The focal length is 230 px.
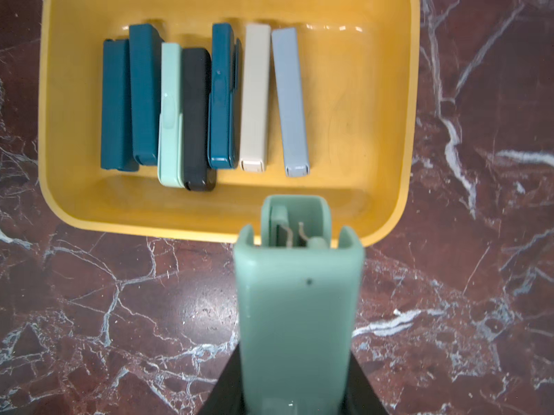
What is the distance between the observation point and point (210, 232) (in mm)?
226

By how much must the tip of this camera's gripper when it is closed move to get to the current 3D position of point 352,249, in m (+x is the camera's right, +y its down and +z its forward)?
(0.010, -0.041, -0.047)

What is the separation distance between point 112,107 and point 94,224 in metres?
0.124

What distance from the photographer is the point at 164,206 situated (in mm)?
295

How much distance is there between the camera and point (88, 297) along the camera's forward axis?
0.321 metres

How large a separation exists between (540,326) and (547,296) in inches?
1.33

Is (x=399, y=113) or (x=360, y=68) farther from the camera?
(x=360, y=68)

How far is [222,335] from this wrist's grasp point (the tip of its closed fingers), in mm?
242

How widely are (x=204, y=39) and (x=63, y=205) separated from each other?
229mm

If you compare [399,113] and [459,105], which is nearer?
[399,113]

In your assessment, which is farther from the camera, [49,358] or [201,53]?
[49,358]

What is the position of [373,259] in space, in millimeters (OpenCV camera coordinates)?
(117, 58, 277)

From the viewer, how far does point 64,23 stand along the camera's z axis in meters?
0.244

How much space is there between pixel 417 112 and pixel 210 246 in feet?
0.960

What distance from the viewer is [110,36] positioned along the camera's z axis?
11.38 inches

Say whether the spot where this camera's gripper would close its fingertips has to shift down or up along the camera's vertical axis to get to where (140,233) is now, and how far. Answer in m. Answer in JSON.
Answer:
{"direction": "up", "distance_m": 0.027}

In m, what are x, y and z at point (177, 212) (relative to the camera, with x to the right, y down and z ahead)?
(-0.120, 0.006, 0.290)

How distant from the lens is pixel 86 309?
0.322 metres

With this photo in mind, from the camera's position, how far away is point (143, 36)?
0.854 ft

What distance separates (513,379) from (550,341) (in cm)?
5.9

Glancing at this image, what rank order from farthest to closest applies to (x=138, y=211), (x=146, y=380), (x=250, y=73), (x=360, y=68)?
(x=146, y=380)
(x=138, y=211)
(x=360, y=68)
(x=250, y=73)

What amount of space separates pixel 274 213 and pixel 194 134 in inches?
8.63

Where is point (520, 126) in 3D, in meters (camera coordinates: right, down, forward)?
(0.281, -0.087, 0.251)

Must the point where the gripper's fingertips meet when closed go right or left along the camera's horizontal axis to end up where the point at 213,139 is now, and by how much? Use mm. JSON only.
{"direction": "left", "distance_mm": 73}

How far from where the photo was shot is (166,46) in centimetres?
25.0

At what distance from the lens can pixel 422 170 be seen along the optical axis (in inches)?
10.47

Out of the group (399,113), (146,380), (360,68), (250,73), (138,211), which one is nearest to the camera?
(399,113)
